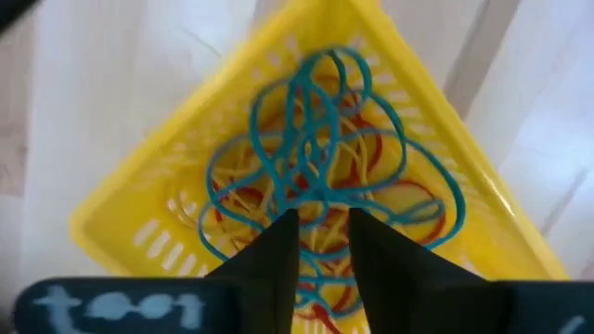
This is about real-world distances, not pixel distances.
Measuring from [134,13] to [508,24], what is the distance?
0.160 meters

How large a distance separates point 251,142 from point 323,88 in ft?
0.124

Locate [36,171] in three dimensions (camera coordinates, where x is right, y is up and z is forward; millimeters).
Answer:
(-131, -1, 148)

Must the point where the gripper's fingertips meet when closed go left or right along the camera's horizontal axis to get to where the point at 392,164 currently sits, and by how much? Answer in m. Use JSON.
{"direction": "right", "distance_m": 0.033}

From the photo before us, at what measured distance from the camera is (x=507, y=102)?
0.449 ft

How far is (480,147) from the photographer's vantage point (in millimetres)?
143

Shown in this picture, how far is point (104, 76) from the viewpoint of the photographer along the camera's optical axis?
13.4cm

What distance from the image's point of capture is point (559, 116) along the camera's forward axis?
0.139m

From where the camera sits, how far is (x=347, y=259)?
142mm

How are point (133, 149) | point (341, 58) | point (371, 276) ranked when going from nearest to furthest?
point (371, 276) → point (341, 58) → point (133, 149)

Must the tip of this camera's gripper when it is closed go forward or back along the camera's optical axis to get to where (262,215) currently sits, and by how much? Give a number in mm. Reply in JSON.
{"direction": "forward", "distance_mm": 25}

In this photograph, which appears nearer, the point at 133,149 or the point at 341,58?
the point at 341,58

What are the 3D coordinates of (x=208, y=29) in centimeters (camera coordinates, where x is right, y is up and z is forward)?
(-3.9, 6.0, 12.8)

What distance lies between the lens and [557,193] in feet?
0.493

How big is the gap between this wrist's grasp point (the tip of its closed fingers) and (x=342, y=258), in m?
0.040

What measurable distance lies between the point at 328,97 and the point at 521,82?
0.296ft

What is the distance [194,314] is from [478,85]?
0.147 meters

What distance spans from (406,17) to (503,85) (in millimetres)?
55

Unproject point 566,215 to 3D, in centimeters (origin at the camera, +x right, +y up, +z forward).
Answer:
(13.9, -2.4, 15.4)

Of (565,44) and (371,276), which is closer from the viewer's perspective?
(371,276)

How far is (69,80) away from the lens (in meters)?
0.135

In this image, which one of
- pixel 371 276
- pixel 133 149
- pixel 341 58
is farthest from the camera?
pixel 133 149

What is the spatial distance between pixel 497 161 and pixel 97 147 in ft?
0.637

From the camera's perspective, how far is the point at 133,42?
0.130 meters

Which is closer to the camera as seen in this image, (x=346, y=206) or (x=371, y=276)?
(x=371, y=276)

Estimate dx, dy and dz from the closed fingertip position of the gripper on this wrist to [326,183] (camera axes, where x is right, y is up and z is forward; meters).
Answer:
(0.002, 0.013, 0.022)

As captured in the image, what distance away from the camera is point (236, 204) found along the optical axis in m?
0.137
